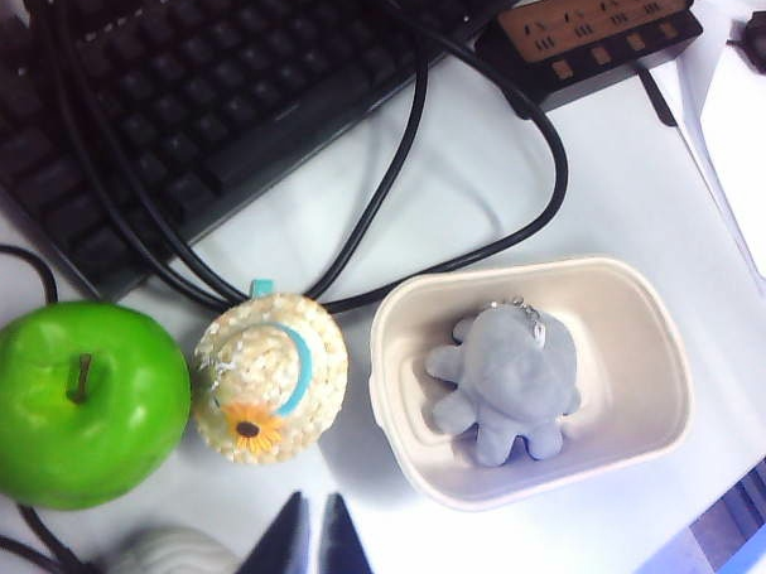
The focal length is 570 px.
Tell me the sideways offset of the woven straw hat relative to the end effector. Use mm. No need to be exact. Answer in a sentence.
Seen from the wrist camera, the woven straw hat is offset from the fingertips by 33mm left.
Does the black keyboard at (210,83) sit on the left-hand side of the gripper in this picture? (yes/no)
Yes
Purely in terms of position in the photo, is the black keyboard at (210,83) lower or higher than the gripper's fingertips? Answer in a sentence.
The black keyboard at (210,83) is higher in the photo.
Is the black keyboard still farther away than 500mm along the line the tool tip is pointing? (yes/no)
No
